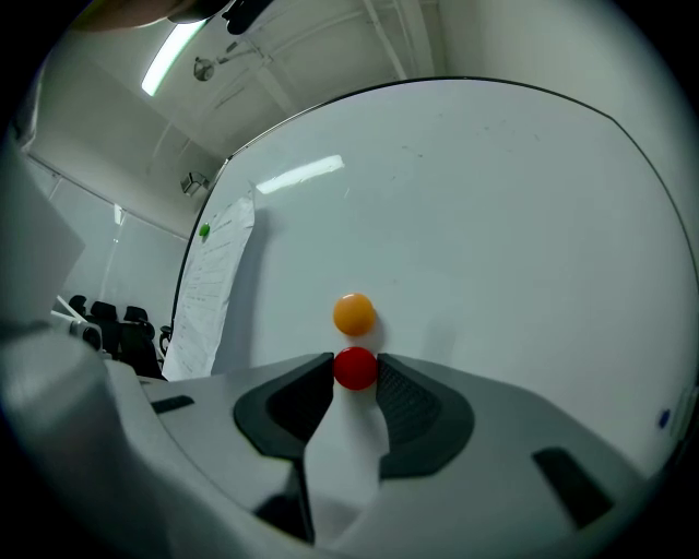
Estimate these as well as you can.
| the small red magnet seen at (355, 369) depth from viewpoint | 4 in |
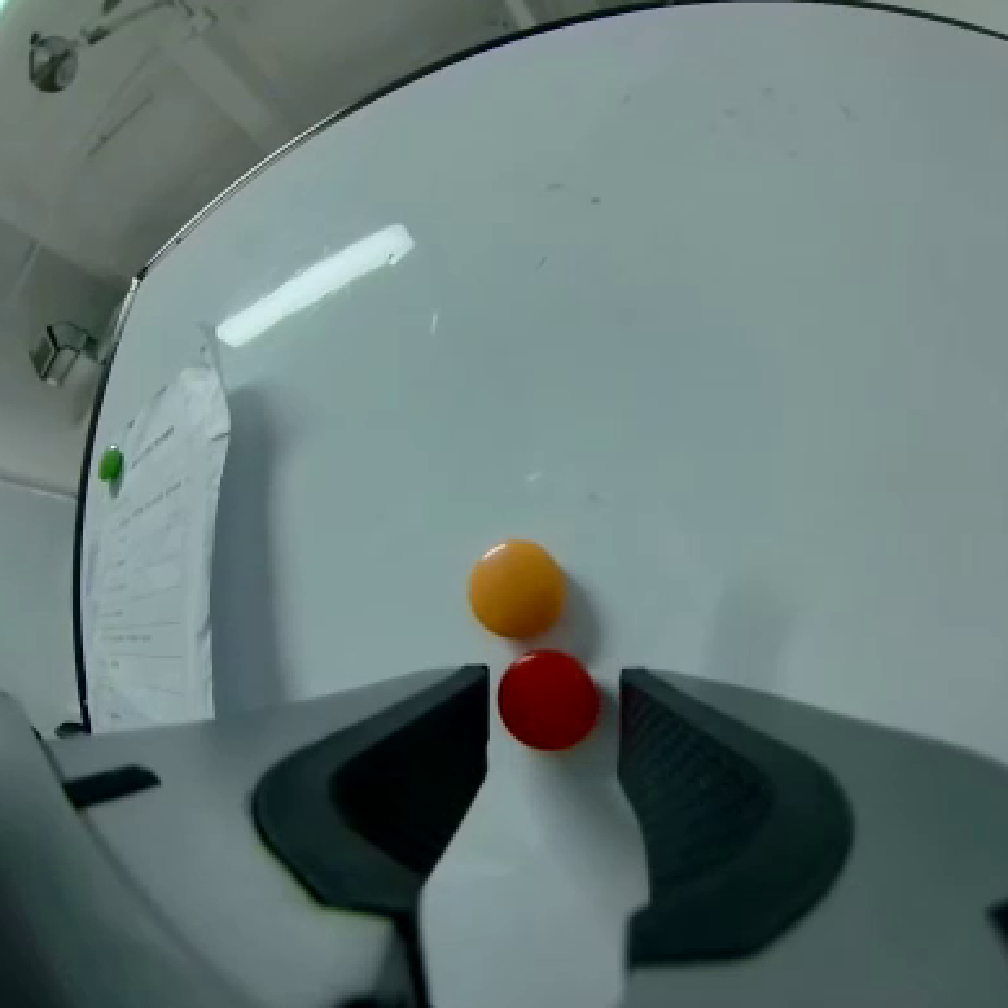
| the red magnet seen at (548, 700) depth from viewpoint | 4 in |
